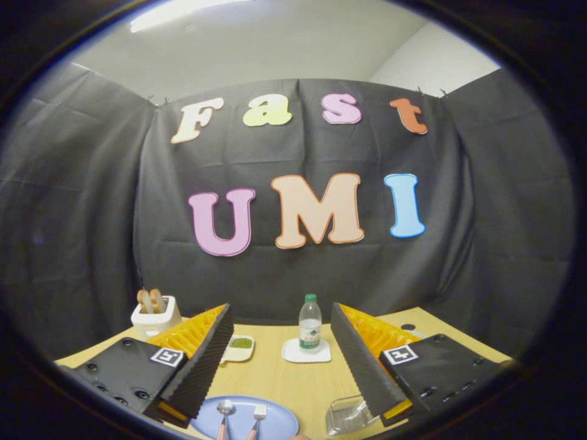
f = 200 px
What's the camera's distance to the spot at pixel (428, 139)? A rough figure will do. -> 71 cm
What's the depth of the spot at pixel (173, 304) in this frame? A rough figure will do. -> 47 cm
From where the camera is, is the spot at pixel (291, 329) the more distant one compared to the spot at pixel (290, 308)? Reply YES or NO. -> NO
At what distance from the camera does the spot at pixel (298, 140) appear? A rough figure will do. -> 72 cm
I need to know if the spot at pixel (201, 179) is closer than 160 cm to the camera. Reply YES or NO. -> YES
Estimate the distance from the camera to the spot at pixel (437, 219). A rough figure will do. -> 68 cm
